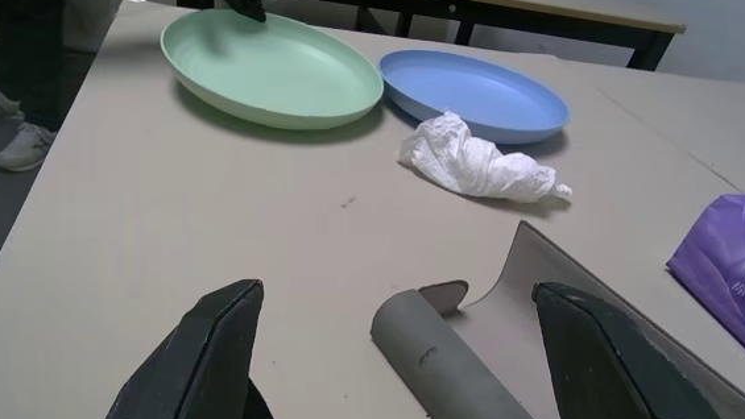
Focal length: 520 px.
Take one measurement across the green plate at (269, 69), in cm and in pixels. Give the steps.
Real size ≈ 18.5 cm
Edge pixels: (162, 39), (377, 100)
Size in pixels = sqrt((377 - 162)^2 + (100 - 39)^2) = 223 px
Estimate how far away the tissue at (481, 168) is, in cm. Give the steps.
Real size ≈ 10.1 cm
Edge pixels: (414, 131), (539, 200)
Size in pixels = sqrt((539 - 414)^2 + (200 - 131)^2) = 143 px
Distance = focal length * real size / size in pixels = 520 * 10.1 / 143 = 36.7 cm
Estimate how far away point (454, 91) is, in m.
0.53
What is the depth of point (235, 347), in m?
0.10
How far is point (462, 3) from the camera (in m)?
1.09
